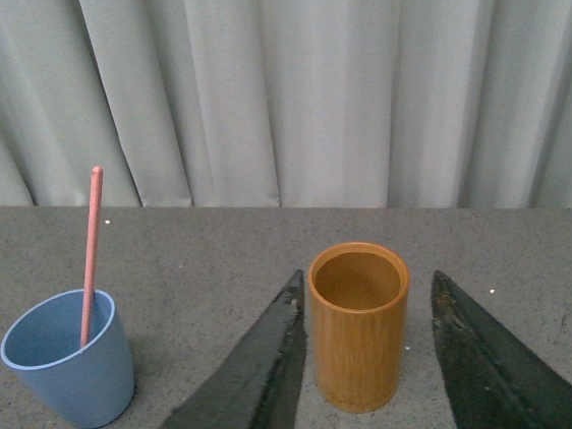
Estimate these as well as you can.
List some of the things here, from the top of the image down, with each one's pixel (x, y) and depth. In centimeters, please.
1. pink stick: [97, 176], 32.5 cm
2. orange cylindrical cup: [359, 290], 36.6 cm
3. blue cup: [90, 386], 31.6 cm

